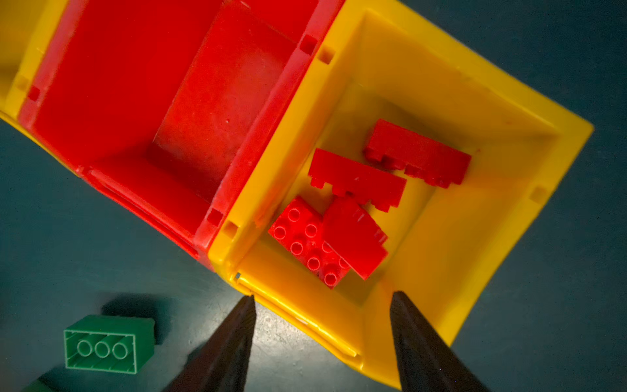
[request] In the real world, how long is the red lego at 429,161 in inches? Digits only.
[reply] 2.5
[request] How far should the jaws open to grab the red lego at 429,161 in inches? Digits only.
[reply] 1.0
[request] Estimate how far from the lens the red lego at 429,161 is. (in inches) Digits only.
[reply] 5.5
